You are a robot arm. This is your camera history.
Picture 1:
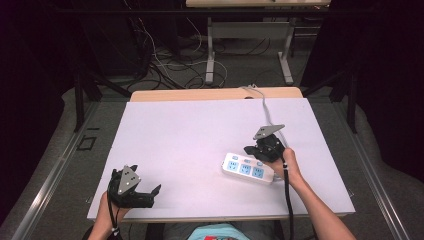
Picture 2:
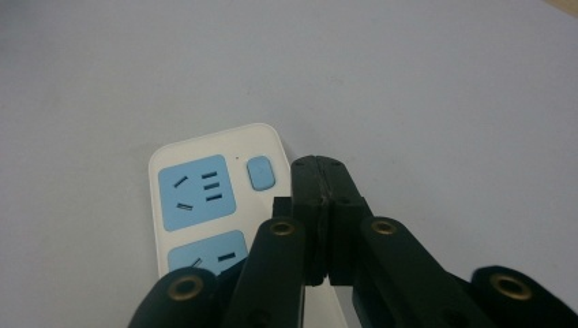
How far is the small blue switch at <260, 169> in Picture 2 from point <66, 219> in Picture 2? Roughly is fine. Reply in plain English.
I'd say 12 centimeters.
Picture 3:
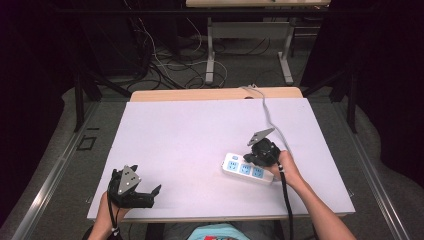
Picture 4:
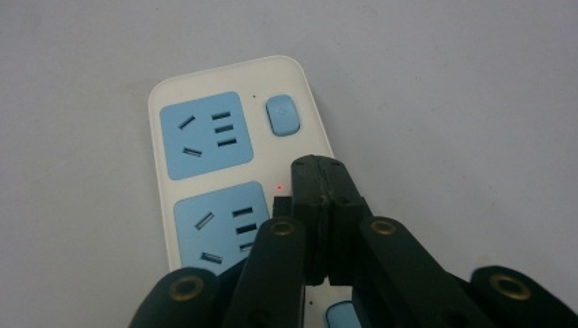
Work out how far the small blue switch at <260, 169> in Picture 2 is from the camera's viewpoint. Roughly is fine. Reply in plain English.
I'd say 15 centimeters.
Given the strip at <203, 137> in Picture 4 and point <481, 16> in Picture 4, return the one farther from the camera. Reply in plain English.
Point <481, 16> in Picture 4 is more distant.
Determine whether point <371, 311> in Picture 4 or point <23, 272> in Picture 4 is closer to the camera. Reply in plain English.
It's point <371, 311> in Picture 4.
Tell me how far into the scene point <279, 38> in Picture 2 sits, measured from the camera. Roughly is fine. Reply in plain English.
Roughly 24 centimeters from the viewpoint.
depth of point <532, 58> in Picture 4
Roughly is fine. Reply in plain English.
Somewhere near 17 centimeters.
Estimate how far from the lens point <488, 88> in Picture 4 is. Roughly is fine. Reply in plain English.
That's 16 centimeters.
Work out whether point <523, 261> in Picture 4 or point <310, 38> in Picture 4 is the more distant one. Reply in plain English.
Point <310, 38> in Picture 4 is further away.
